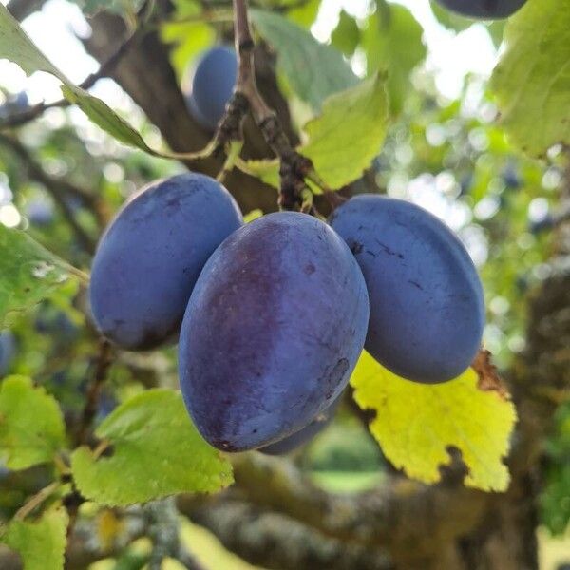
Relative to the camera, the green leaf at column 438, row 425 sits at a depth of 258 mm.
